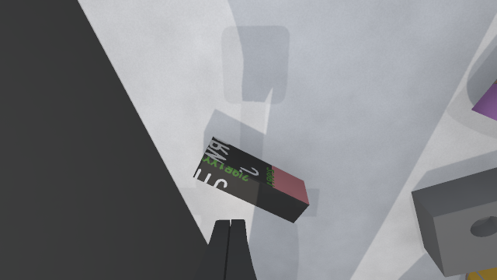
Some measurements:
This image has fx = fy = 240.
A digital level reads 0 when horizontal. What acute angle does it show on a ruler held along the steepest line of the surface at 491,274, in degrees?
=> 90
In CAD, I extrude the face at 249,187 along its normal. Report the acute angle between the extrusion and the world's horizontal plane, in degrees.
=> 90
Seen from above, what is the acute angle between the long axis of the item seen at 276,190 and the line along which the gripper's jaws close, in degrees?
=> 29
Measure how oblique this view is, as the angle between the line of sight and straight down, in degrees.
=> 27
